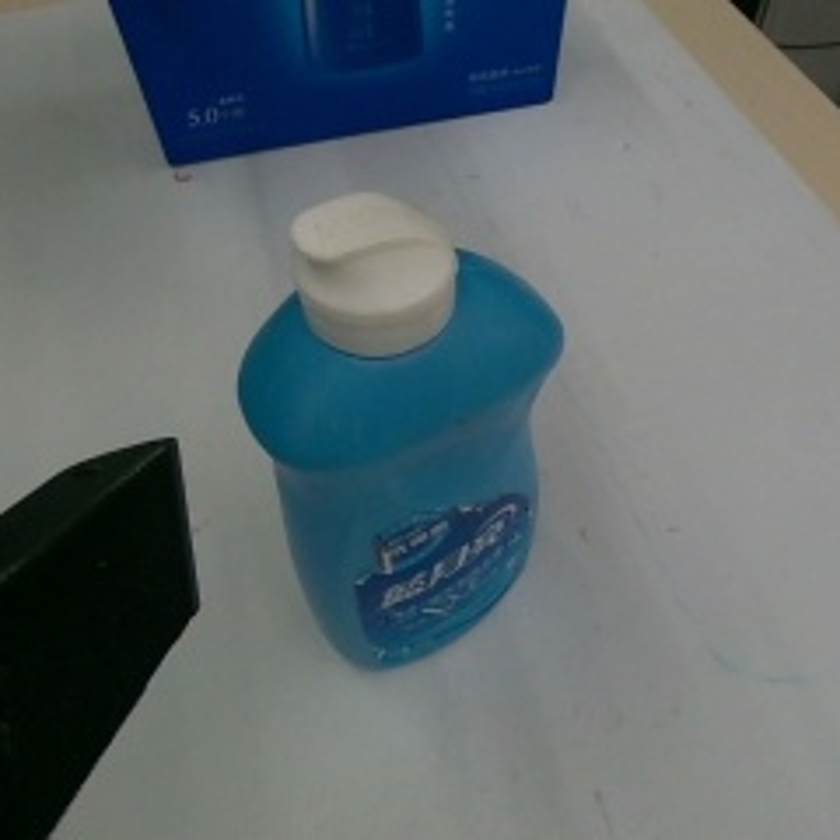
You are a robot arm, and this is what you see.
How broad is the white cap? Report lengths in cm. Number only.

3.0

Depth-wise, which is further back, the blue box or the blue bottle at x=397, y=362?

blue box

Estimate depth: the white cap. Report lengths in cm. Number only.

14.5

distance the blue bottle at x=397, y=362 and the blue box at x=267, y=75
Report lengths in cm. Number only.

33.4

